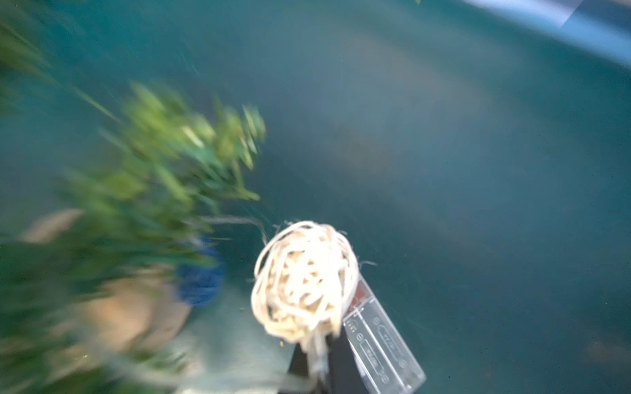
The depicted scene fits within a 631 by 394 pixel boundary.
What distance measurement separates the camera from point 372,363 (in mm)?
178

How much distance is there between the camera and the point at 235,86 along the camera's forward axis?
249mm

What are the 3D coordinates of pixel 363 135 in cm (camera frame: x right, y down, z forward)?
(4.9, -5.9, 23.1)

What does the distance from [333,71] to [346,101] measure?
0.130 feet

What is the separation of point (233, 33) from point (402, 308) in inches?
12.90

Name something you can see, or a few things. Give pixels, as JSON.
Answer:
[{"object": "clear battery box", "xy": [381, 341]}, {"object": "cream ball", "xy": [304, 281]}]

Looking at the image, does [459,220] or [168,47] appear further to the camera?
[168,47]

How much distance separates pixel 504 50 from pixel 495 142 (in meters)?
0.119

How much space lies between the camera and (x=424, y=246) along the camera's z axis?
0.666 ft

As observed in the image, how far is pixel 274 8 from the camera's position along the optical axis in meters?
0.279

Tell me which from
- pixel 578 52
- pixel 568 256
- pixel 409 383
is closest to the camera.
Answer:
pixel 409 383

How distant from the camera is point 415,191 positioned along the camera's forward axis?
21.6 cm

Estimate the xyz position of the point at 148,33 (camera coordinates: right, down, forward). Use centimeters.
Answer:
(-20.3, -18.5, 26.9)

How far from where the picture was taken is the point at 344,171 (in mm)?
222

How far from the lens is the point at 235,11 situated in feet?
0.912

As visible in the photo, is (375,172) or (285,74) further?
(285,74)

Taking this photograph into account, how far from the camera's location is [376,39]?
264 mm
